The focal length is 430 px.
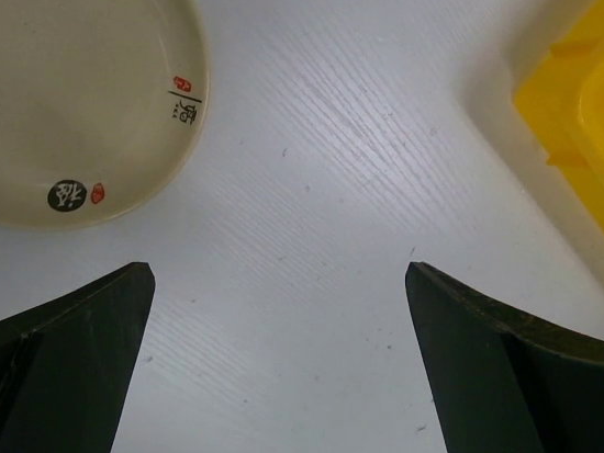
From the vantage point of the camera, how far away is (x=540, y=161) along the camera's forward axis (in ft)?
1.004

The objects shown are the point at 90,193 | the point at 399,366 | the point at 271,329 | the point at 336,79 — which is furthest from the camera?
the point at 399,366

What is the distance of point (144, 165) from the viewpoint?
217 mm

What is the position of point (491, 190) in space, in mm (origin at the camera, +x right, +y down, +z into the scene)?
(132, -25, 300)

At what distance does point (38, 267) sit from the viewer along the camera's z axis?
22.2cm

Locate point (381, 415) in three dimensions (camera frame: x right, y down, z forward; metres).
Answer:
(0.060, 0.142, 0.324)

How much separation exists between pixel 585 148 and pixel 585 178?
0.051 metres

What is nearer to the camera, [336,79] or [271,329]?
[336,79]

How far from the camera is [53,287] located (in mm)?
227

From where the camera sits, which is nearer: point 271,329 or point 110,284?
point 110,284

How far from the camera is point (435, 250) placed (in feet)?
0.978

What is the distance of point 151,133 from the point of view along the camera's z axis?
0.217 m

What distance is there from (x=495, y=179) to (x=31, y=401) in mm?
293

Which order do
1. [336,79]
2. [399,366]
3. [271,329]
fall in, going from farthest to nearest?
1. [399,366]
2. [271,329]
3. [336,79]

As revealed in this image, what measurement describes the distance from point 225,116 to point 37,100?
0.295ft

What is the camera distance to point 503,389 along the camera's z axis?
0.274ft

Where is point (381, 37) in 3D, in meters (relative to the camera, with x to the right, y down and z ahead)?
(0.046, -0.108, 0.246)

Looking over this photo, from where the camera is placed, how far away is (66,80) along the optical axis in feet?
0.660

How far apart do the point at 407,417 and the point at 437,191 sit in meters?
0.178

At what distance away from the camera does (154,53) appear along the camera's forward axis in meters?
0.208

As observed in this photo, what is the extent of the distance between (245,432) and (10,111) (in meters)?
0.237

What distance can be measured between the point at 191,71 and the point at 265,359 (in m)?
0.180

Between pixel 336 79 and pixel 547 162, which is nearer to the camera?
pixel 336 79
